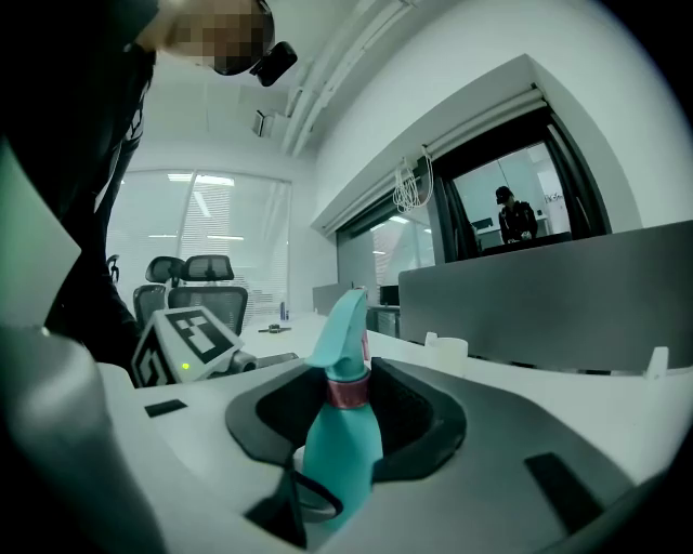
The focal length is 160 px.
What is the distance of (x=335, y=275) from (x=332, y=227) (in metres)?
0.580

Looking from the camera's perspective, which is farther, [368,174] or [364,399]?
[368,174]

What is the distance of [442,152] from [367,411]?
1.111m

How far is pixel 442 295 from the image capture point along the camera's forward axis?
41.3 cm

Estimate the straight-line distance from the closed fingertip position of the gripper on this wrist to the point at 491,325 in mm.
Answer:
381

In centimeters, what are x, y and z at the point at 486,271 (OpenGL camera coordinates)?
(31.4, 1.7, -30.6)

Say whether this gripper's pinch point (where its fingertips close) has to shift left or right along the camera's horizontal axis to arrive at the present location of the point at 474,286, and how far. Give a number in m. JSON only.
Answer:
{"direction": "right", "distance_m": 0.307}

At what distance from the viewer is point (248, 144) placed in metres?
1.548

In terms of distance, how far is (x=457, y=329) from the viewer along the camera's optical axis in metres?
0.369

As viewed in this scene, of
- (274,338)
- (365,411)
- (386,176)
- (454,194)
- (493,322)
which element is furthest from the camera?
(386,176)

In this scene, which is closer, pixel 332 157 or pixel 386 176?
pixel 386 176

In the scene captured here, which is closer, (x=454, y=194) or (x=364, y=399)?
(x=364, y=399)

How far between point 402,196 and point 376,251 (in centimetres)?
112.8

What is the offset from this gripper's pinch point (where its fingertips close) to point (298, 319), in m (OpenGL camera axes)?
(-0.370, -0.260, -1.081)

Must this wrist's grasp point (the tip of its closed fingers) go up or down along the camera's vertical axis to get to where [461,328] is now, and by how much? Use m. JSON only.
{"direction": "down", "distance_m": 0.074}

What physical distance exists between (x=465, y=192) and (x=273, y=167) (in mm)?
2066

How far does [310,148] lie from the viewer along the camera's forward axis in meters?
1.919

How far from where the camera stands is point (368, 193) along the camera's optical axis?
1196 millimetres

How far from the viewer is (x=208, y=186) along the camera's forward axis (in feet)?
4.438

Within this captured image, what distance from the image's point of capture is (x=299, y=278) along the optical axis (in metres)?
1.804

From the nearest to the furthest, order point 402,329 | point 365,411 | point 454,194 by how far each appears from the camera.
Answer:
point 365,411, point 402,329, point 454,194

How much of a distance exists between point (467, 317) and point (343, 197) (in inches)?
50.83

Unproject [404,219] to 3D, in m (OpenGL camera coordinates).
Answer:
(0.575, 0.608, -1.572)

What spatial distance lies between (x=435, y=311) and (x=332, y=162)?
1650 mm

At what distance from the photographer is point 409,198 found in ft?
2.834

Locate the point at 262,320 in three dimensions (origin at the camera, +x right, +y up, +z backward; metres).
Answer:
(-0.654, -0.325, -1.147)

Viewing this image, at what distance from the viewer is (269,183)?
1.684 metres
